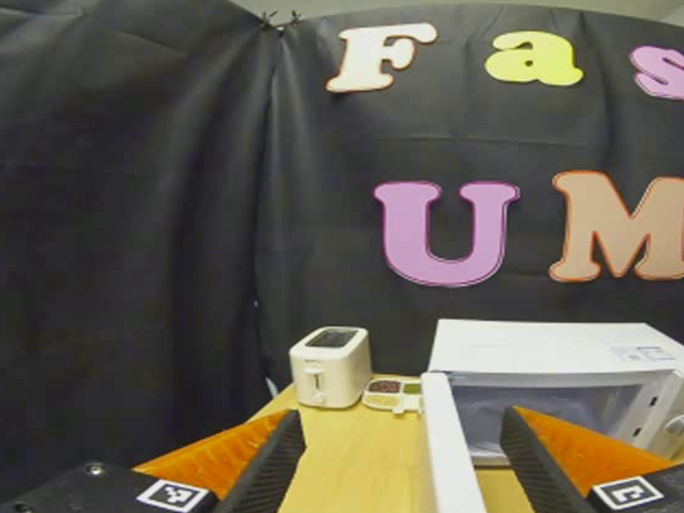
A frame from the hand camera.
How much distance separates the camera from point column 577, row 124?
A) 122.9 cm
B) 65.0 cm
B
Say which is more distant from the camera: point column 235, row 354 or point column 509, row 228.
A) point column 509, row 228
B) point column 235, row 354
B
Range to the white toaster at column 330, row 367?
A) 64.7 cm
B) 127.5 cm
A
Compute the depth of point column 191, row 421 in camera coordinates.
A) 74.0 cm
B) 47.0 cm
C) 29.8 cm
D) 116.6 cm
A
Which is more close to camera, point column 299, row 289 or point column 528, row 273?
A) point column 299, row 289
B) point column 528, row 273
B
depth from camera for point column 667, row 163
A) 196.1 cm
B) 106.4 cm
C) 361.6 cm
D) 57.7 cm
D
